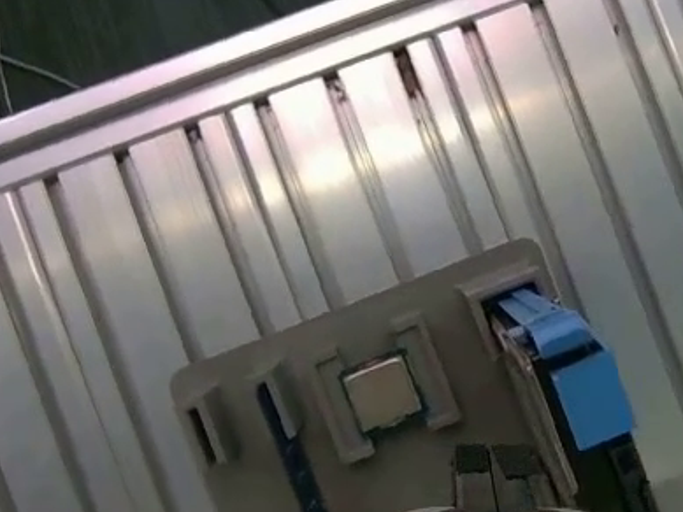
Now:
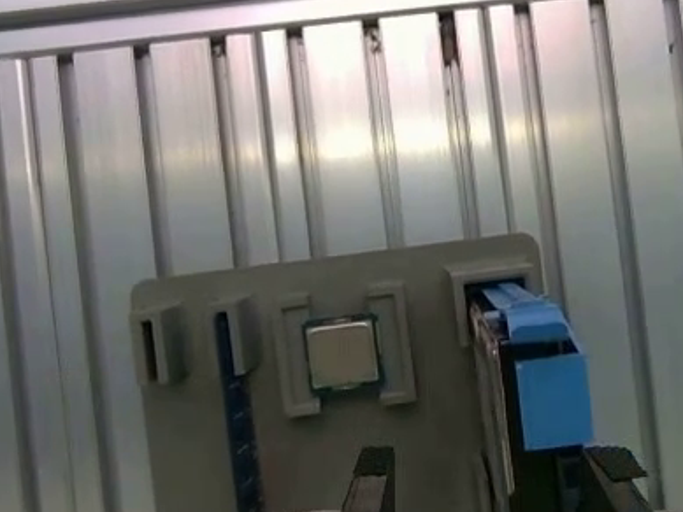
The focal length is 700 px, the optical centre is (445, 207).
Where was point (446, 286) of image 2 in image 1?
[463, 305]
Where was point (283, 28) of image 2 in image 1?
[250, 101]
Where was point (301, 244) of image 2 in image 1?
[317, 299]
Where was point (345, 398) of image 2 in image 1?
[394, 434]
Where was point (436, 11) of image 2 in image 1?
[389, 50]
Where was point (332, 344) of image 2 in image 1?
[370, 386]
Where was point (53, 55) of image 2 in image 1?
[39, 179]
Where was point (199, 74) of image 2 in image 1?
[181, 163]
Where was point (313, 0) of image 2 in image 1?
[272, 68]
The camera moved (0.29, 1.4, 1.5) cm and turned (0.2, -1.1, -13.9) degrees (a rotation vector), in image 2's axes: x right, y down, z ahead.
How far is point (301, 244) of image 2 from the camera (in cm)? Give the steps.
Same point in image 1: (317, 299)
Lens distortion: small
With the camera's turn undone = (317, 299) rotated by (-0.2, 1.1, 13.9) degrees = (312, 269)
Disparity in y = 269 − 244 = 25 px
Pixels from centre = 269 − 207 = 62 px
Depth = (focal length × move down − pixels from centre × move ahead) ÷ disparity = (700 × 1.4 − 62 × 1.5) ÷ 25 = (980 − 93) ÷ 25 = 887 ÷ 25 = 35.5 cm
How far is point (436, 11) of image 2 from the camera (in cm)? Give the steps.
Same point in image 1: (389, 50)
Lens distortion: small
With the camera's turn undone = (389, 50) rotated by (-0.2, 1.1, 13.9) degrees = (441, 45)
Disparity in y = 45 − 11 = 34 px
Pixels from centre = 45 − 207 = -162 px
Depth = (focal length × move down − pixels from centre × move ahead) ÷ disparity = (700 × 1.4 − (-162) × 1.5) ÷ 34 = (980 − (-243)) ÷ 34 = 1223 ÷ 34 = 36.0 cm
